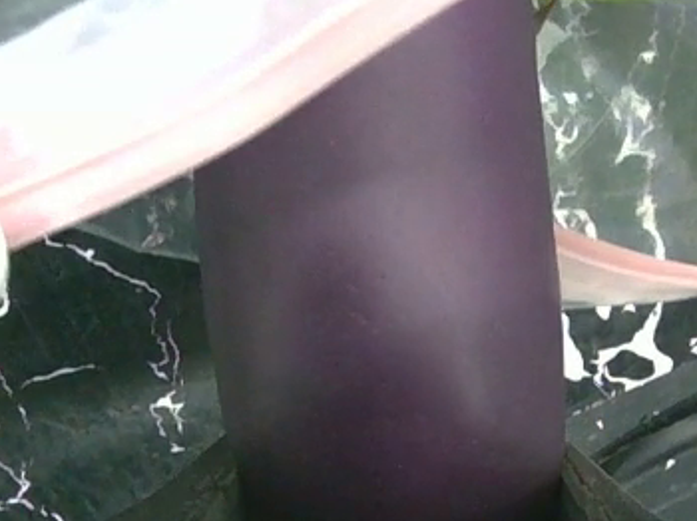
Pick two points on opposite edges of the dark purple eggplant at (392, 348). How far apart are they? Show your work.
Physical size ≈ 4.6 cm
Opposite edges: (216, 364), (559, 333)
Size in the image = √((559 − 216)² + (364 − 333)²) = 344 px
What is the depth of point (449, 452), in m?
0.108
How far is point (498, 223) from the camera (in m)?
0.107
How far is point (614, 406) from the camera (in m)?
0.270
